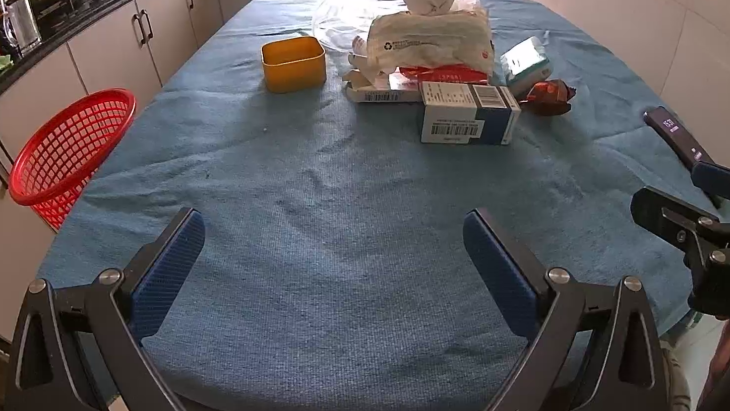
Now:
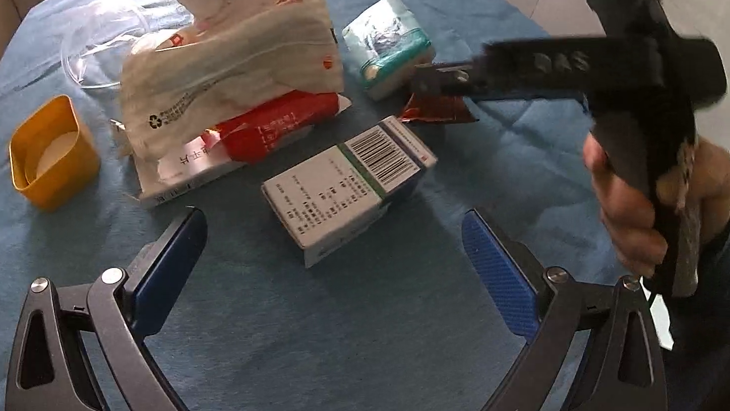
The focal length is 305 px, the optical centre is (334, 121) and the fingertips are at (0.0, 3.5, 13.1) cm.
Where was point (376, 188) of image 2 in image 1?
[477, 103]
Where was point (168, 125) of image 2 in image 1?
[394, 50]
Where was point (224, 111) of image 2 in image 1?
[423, 62]
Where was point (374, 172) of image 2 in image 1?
[480, 98]
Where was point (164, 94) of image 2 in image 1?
[398, 34]
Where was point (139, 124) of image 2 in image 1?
[377, 47]
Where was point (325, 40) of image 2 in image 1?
[486, 42]
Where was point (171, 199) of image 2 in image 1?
[374, 101]
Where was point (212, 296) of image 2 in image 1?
[379, 149]
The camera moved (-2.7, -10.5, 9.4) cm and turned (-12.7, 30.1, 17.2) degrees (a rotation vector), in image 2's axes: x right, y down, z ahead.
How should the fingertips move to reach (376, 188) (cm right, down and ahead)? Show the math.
Same point in image 1: (477, 103)
Lens distortion: small
Corrected for the turn = (477, 103) rotated by (12.7, -30.1, -17.2) degrees = (290, 20)
Shift in y = 20 - 188 = -168 px
Pixels from centre = 20 - 121 = -101 px
Depth = (focal length * move down - pixels from centre * move ahead) / shift = (305 * (-10.5) - (-101) * 9.4) / (-168) = (-3202.5 - (-949.4)) / (-168) = -2253.1 / (-168) = 13.4 cm
Right of the camera = (x - centre x) * depth / focal length = (376 - 334) * 13.4 / 305 = 1.8 cm
Down from the camera = (y - centre y) * depth / focal length = (188 - 121) * 13.4 / 305 = 2.9 cm
From the fingertips = (right, down, depth) - fingertips = (1.8, 2.9, 13.4) - (0.0, 3.5, 13.1) = (1.8, -0.6, 0.3) cm
Between the fingers? yes
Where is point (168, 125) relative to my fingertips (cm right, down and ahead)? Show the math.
Same point in image 1: (394, 50)
Lens distortion: significant, but it mostly cancels in the depth
Corrected for the turn = (394, 50) rotated by (12.7, -30.1, -17.2) degrees = (189, -25)
Shift in y = -25 - 125 = -150 px
Pixels from centre = -25 - 121 = -146 px
Depth = (focal length * move down - pixels from centre * move ahead) / shift = (305 * (-10.5) - (-146) * 9.4) / (-150) = (-3202.5 - (-1372.4)) / (-150) = -1830.1 / (-150) = 12.2 cm
Right of the camera: about -7.4 cm
Down from the camera: about 0.2 cm
From the fingertips = (right, down, depth) - fingertips = (-7.4, 0.2, 12.2) - (0.0, 3.5, 13.1) = (-7.4, -3.3, -0.9) cm
Between the fingers? no
